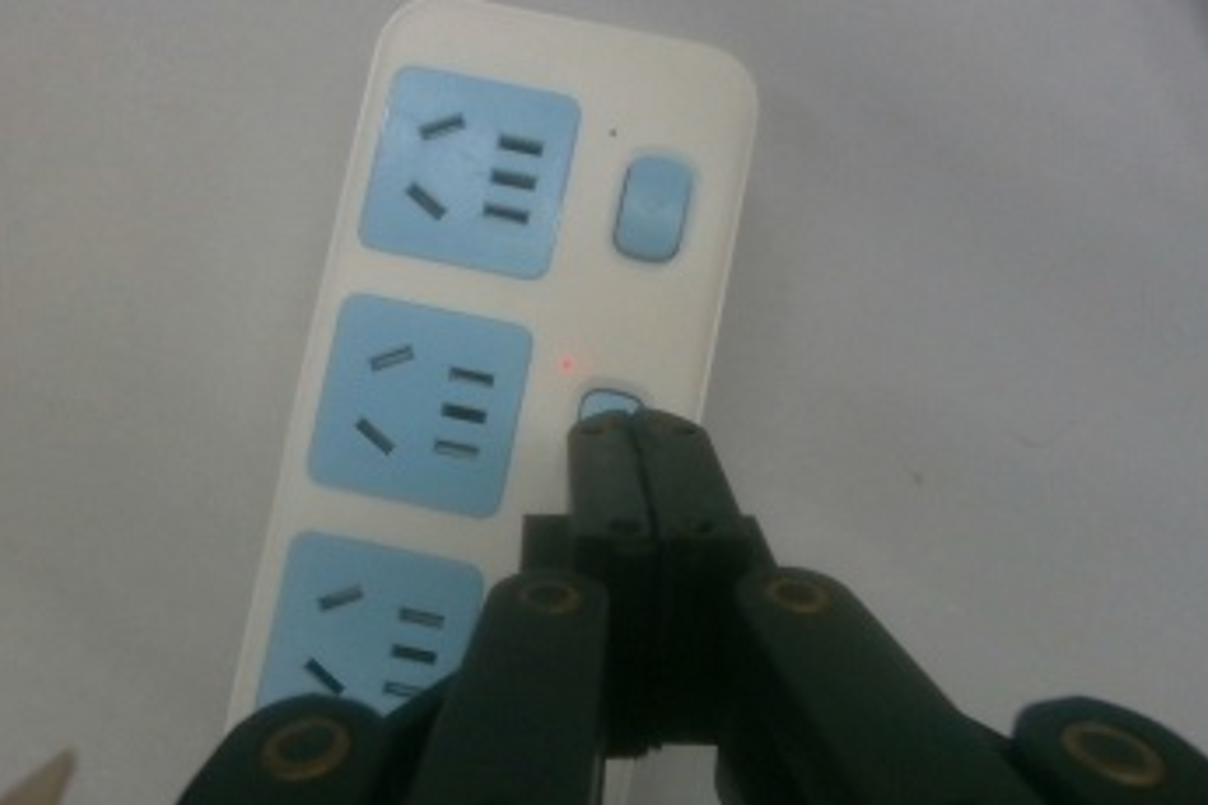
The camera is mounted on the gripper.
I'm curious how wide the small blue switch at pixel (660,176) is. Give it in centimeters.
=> 1.2 cm.
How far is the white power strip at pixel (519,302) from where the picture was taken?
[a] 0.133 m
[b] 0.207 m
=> [a]
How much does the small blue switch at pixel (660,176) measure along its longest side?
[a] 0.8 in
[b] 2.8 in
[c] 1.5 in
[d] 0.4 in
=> [a]
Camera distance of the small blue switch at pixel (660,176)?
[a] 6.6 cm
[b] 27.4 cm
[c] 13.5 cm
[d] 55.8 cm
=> [c]
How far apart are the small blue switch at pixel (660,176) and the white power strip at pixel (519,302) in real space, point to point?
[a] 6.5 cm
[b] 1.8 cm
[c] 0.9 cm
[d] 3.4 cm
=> [d]
